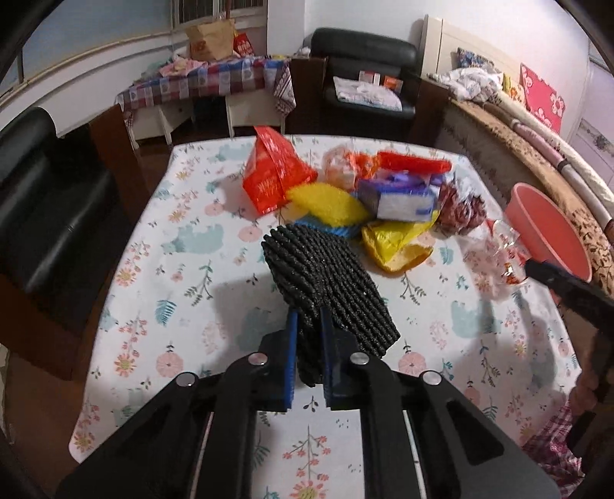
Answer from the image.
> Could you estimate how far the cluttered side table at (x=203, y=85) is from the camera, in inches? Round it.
41 inches
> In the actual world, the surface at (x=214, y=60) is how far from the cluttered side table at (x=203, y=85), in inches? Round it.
13 inches
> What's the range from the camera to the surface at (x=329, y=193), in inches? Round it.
9 inches
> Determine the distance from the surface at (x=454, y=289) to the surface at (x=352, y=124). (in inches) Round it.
49 inches
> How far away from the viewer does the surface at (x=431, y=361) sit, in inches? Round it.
6 inches
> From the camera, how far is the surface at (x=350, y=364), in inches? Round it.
3 inches
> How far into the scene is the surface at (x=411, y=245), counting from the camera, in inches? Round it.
8 inches
